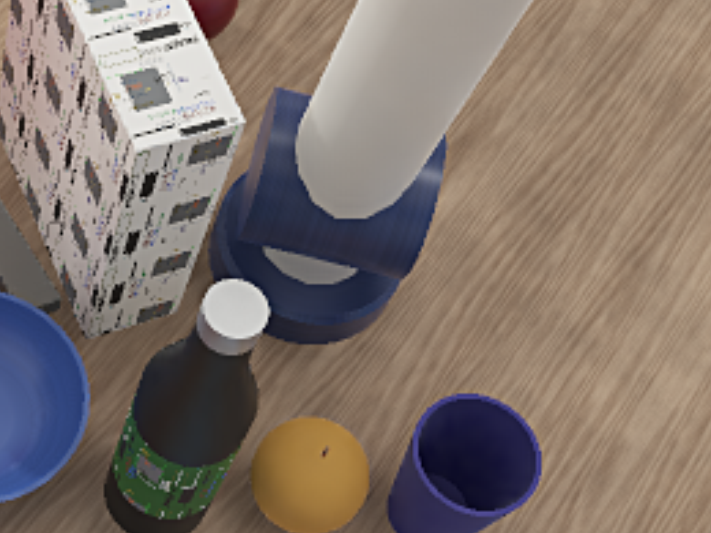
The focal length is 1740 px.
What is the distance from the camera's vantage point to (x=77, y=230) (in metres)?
0.962

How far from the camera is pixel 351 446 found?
95.9cm

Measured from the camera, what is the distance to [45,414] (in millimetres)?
971

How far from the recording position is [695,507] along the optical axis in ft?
3.479

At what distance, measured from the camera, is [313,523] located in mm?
949
